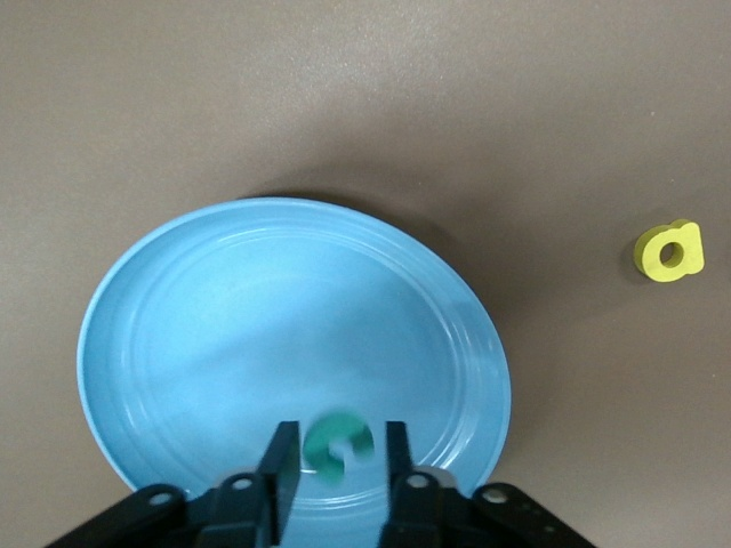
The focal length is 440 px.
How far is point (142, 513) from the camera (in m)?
0.102
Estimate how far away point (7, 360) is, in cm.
22.5
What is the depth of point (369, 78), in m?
0.175
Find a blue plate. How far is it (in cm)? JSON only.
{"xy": [259, 313], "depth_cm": 20.3}
